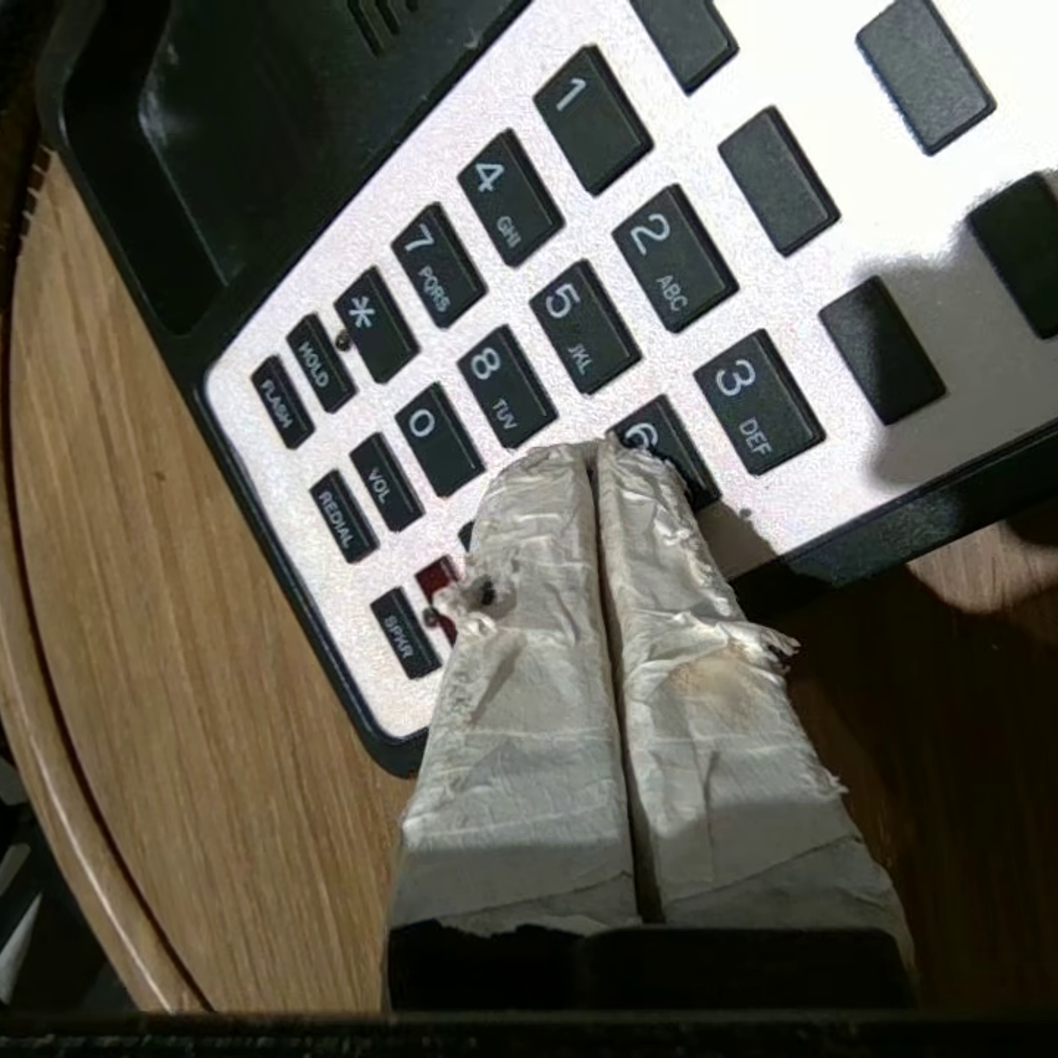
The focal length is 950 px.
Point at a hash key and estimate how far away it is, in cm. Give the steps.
Location: (760, 409)
Edge pixels: (726, 350), (789, 458)
Span in pixels = √((789 - 726)² + (458 - 350)²) = 125 px
Real span ≈ 1.4 cm
Depth = focal length · real span / span in pixels = 950 · 1.4 / 125 = 10.6 cm
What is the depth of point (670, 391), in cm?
11.7
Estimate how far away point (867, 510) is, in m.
0.106
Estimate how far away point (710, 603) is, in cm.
9.6
